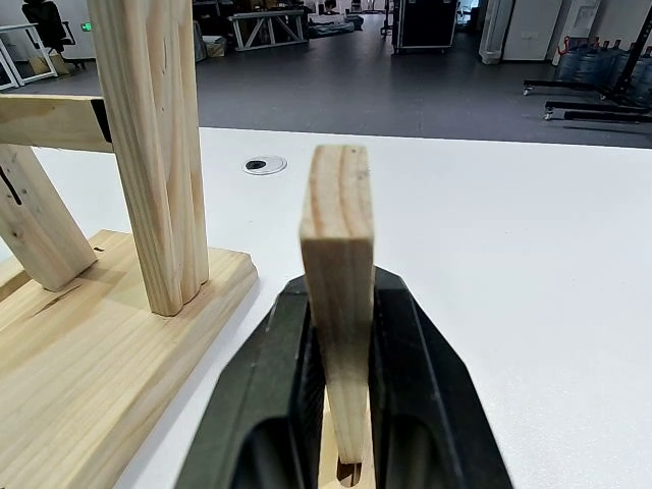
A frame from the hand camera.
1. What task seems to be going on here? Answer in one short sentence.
A gripper is holding a wooden piece, seemingly to assemble a wooden structure.
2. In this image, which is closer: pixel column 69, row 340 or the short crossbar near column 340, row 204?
the short crossbar near column 340, row 204
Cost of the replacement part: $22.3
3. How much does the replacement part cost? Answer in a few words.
It costs $22.3.
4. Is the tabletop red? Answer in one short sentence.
No, the tabletop is white.
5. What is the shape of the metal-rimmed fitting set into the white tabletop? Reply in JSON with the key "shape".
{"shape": "round"}
